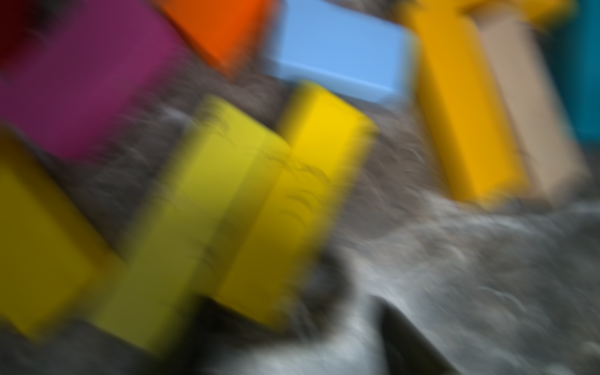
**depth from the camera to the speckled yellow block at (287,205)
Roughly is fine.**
The camera is 9 centimeters from the speckled yellow block at (287,205).

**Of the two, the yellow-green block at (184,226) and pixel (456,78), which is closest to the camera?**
The yellow-green block at (184,226) sits closer.

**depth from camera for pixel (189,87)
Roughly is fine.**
Estimated at 9 centimeters.

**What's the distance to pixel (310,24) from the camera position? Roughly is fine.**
Estimated at 9 centimeters.

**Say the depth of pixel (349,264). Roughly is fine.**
About 11 centimeters from the camera.

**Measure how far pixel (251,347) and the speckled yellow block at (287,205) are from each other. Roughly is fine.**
~6 centimeters

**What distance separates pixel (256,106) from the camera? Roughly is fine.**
Depth: 10 centimeters.

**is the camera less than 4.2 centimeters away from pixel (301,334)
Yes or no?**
no

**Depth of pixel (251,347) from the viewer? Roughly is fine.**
It's 10 centimeters away.

